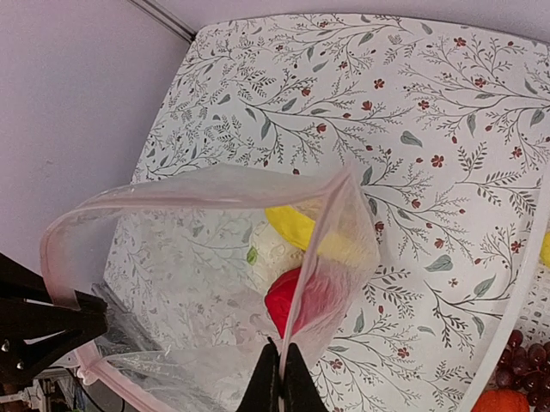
the spot at pixel 236,95 camera range	51.7 centimeters
camera depth of the spot at pixel 445,174	31.3 centimeters
the spot at pixel 116,272-the spot at pixel 388,96 closer to camera	the spot at pixel 388,96
the spot at pixel 96,89 depth	55.2 centimeters
d(the spot at pixel 314,182, the spot at pixel 445,174)	17.4 centimeters
measured depth of the spot at pixel 314,182	39.4 centimeters
distance camera to the spot at pixel 278,161	44.0 centimeters
